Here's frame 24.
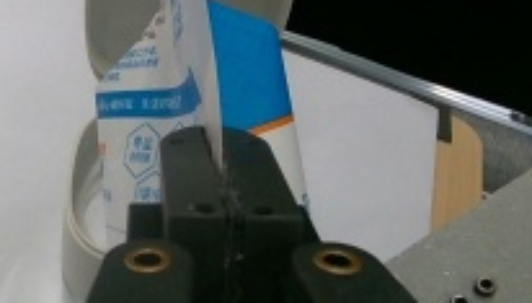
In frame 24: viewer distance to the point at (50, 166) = 32.1 cm.
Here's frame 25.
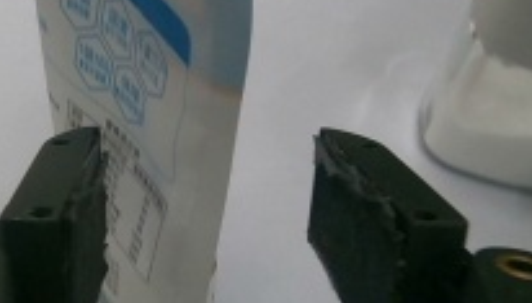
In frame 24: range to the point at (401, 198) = 39.8 cm.
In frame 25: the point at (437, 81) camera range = 30.4 cm.
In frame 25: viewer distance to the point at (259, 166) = 28.4 cm.
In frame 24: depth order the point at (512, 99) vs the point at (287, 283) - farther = The point at (512, 99).
